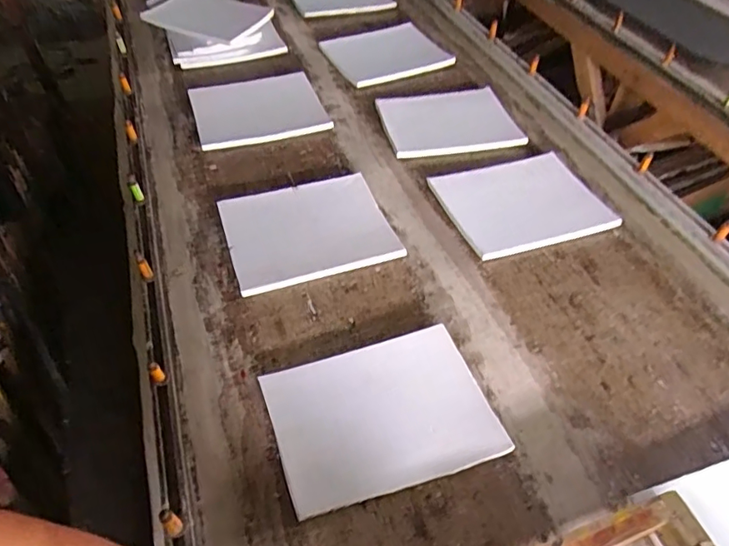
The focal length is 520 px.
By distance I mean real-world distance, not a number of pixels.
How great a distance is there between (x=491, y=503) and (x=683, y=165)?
4.359ft

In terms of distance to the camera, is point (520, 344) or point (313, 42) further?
point (313, 42)

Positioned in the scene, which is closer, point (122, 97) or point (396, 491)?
point (396, 491)

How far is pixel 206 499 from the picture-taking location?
0.606 metres

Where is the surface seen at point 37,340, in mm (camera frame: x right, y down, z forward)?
(-818, 170, 1304)

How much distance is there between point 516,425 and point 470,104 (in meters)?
0.700

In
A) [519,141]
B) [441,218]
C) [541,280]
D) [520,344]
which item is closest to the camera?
[520,344]

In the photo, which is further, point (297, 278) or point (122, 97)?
point (122, 97)

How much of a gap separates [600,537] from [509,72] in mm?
960

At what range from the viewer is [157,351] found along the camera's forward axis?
712 millimetres

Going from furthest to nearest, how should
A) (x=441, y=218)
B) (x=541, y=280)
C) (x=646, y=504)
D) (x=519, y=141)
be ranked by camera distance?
(x=519, y=141) → (x=441, y=218) → (x=541, y=280) → (x=646, y=504)

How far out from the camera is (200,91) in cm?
111.2

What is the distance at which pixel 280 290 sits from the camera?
0.802 metres

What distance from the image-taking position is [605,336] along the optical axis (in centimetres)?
75.0

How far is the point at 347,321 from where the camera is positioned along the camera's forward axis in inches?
30.05

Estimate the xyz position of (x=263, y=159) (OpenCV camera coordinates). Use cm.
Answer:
(-19.1, -21.5, 98.9)

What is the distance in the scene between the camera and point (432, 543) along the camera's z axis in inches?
22.75

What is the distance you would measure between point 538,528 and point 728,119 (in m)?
1.025

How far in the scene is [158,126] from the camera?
1030mm

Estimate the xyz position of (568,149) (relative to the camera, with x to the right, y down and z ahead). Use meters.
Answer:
(0.398, -0.241, 1.019)

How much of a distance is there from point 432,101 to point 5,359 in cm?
112.5

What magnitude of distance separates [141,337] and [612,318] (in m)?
0.670

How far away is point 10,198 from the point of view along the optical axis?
4.795 ft
